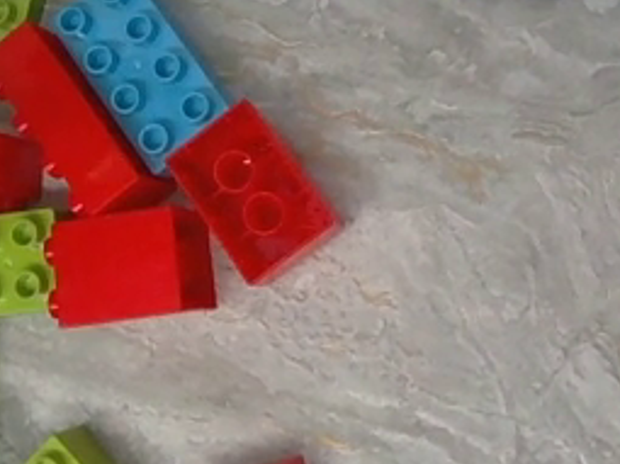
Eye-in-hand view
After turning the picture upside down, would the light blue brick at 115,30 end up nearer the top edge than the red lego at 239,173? No
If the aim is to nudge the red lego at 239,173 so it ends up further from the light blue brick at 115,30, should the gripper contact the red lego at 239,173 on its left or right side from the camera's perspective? Left
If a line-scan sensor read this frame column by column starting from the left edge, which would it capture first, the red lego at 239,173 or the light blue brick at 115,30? The light blue brick
